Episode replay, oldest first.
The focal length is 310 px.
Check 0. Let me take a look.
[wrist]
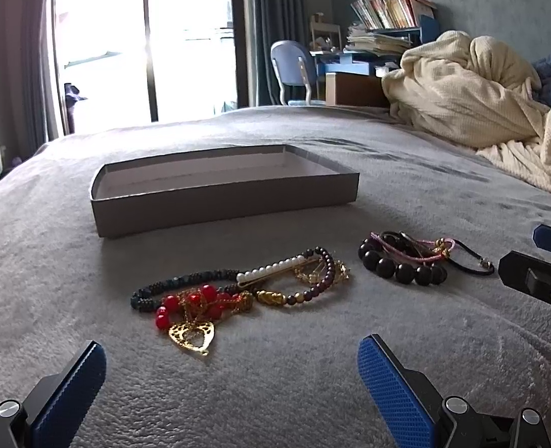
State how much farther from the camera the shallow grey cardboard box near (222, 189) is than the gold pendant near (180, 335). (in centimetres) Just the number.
14.1
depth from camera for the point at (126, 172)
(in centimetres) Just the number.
41.2
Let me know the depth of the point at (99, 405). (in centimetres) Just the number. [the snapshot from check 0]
10.0
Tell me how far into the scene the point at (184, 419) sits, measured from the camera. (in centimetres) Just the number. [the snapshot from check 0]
10.1
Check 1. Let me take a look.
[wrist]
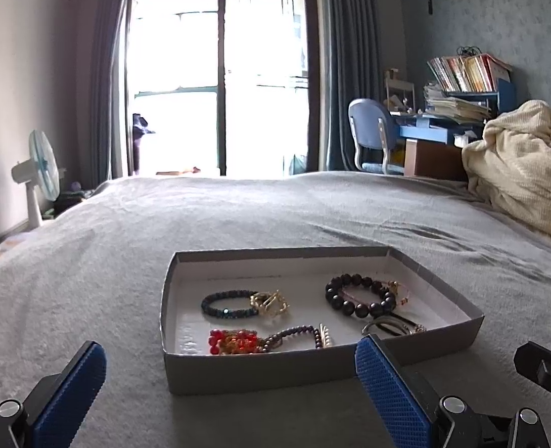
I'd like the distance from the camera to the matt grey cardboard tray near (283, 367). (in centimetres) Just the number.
19.2
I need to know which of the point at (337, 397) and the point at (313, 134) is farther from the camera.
point at (313, 134)
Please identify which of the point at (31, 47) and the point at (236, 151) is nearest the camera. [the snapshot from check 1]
point at (31, 47)
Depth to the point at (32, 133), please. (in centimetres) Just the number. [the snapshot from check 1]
122.6
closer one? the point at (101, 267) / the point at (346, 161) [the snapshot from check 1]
point at (101, 267)
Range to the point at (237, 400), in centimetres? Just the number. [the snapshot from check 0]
11.2
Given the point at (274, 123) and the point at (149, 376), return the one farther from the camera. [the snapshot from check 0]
point at (274, 123)
